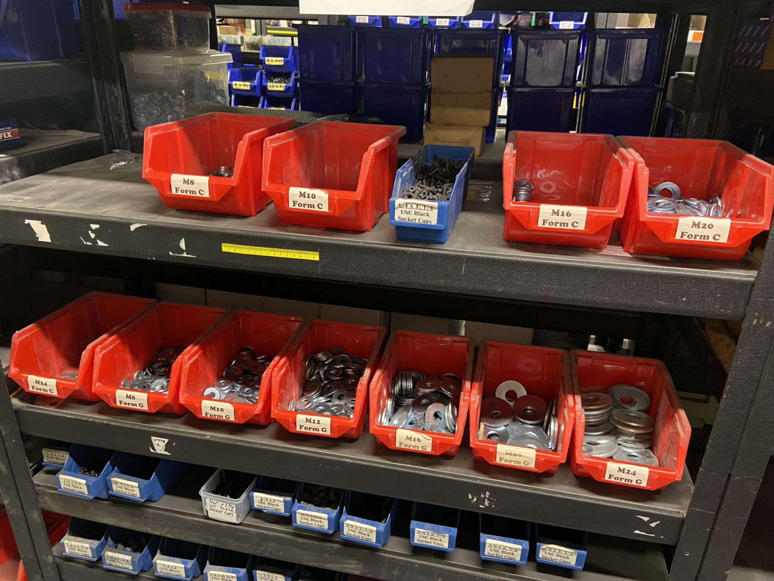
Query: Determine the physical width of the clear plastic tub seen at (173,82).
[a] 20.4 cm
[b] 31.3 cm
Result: a
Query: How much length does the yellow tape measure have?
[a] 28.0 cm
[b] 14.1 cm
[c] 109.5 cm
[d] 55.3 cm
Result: b
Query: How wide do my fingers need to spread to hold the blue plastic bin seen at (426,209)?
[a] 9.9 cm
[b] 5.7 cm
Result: a
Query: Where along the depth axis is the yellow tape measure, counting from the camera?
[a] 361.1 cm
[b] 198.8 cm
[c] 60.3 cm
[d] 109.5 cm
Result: d
